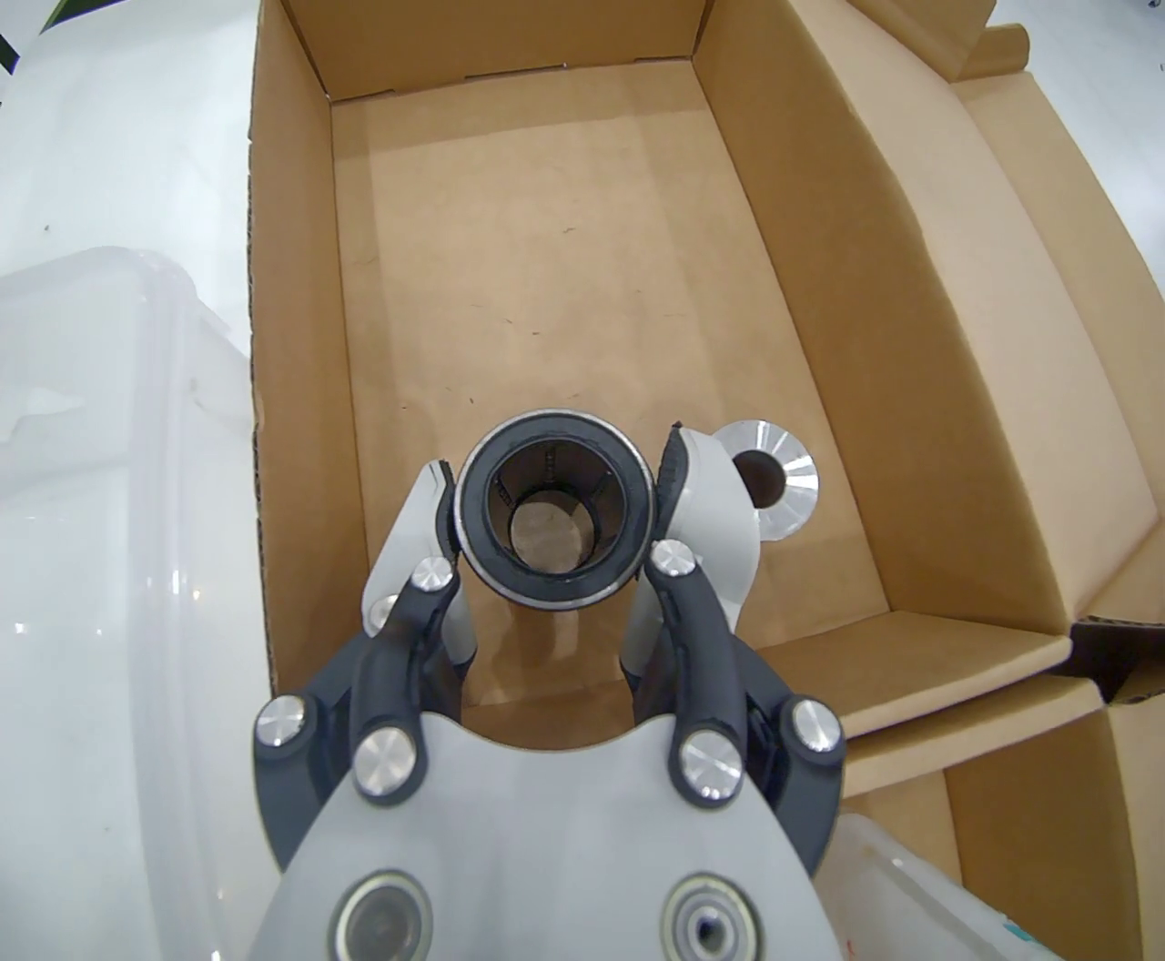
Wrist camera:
Query: What gripper opening do I need for the bearing? Tell me briefly.
Result: About 1.9 inches, judging by the image.
Query: From this vantage point, how far off is the bearing? Tell me briefly.
Result: Approximately 4.0 inches.
Query: Estimate the distance that separates the flange at pixel (792, 478) and the bearing at pixel (508, 573). Tell me briefly.
Result: They're about 3.6 inches apart.
